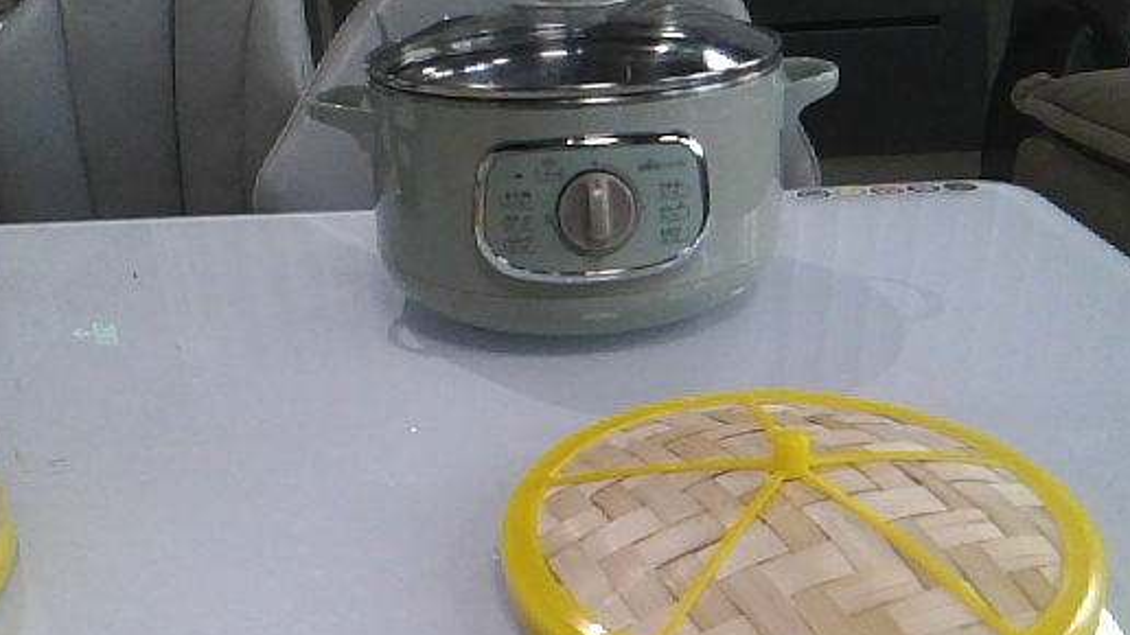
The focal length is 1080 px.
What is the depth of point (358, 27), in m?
0.97
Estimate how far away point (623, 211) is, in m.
0.54
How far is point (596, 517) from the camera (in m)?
0.41
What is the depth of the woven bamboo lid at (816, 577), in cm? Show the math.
Actual span ≈ 20.6 cm
Edge pixels: (505, 551), (1103, 601)
Apparent span = √((1103 − 505)² + (601 − 551)²) = 600 px
Depth = focal length × actual span ÷ apparent span = 1080 × 20.6 ÷ 600 = 37.1 cm
